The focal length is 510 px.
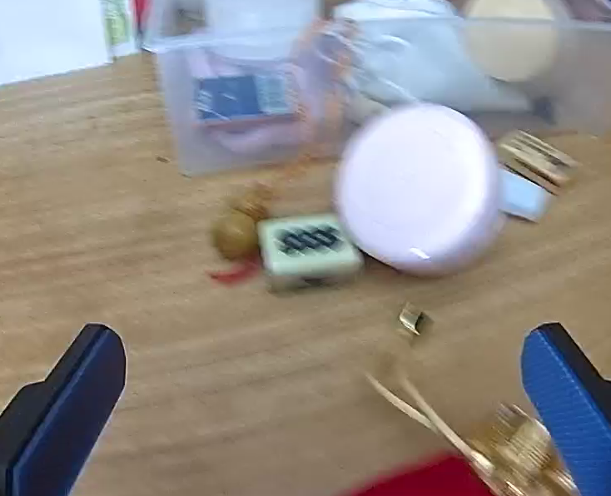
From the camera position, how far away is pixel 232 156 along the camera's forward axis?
0.237 meters

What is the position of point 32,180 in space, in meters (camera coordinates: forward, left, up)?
(0.238, 0.143, 0.032)

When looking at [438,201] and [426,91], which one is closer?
[438,201]

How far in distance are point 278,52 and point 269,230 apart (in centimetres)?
7.3

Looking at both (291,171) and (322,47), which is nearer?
(322,47)

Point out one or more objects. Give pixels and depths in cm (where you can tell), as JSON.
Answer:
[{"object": "clear plastic box", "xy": [575, 25]}, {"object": "pink round case", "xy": [417, 187], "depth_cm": 17.4}, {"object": "small tile", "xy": [310, 243], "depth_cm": 19.2}]

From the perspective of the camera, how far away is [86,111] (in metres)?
0.280

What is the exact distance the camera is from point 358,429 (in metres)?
0.159

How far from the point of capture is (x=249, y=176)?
24.3cm

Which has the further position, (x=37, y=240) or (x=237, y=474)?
(x=37, y=240)

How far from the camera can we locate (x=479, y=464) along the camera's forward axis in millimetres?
125

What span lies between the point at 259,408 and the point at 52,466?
95 mm

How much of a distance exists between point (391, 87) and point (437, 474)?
168mm

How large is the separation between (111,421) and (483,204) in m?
0.144

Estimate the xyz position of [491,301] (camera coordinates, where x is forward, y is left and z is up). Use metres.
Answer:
(0.193, -0.073, -0.022)

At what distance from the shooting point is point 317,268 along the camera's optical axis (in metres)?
0.187

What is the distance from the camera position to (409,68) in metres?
0.217

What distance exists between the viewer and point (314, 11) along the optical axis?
0.251m
